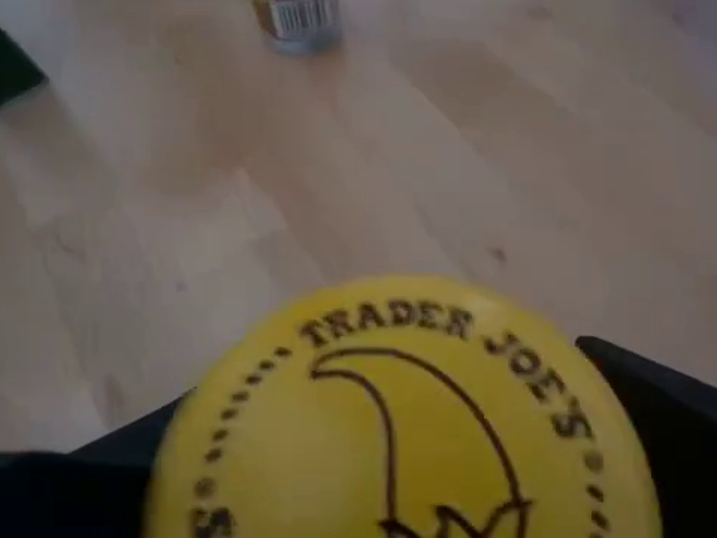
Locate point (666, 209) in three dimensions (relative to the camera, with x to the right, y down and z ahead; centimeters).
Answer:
(12.3, -2.4, 18.3)

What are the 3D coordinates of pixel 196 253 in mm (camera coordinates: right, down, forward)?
(-63, -6, 193)

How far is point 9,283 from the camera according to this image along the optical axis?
0.636 ft

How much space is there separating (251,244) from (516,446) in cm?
15.7

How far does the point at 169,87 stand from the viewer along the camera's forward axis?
0.788 feet

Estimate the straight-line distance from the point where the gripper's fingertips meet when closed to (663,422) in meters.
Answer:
0.047

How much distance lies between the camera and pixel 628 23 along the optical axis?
0.238 meters

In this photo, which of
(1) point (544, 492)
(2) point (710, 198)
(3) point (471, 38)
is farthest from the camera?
(3) point (471, 38)

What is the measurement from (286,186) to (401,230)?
0.053m

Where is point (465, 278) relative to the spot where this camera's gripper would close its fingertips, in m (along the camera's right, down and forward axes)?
(0.021, -0.015, 0.069)

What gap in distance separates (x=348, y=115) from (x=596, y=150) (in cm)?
11.0

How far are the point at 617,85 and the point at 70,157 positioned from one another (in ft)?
0.826

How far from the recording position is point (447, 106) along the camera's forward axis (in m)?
0.220

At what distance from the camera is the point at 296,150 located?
21.4cm

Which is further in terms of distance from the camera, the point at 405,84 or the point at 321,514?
the point at 405,84

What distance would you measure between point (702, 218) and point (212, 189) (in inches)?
7.83

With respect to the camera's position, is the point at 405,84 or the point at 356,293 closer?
the point at 356,293

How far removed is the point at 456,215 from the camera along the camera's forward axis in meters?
0.191

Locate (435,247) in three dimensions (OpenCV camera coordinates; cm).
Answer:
(3.0, -0.8, 18.5)

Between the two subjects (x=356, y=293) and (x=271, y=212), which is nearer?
(x=356, y=293)

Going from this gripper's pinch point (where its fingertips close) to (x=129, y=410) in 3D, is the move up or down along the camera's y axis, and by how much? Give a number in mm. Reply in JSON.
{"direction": "down", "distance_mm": 28}

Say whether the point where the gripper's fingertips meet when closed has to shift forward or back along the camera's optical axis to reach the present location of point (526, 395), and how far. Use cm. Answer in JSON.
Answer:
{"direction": "back", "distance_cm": 5.5}

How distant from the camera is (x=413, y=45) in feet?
0.791

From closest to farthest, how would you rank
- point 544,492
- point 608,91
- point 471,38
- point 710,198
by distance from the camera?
point 544,492
point 710,198
point 608,91
point 471,38

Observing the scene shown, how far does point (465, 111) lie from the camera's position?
21.7cm

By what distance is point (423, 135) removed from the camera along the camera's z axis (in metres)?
0.212
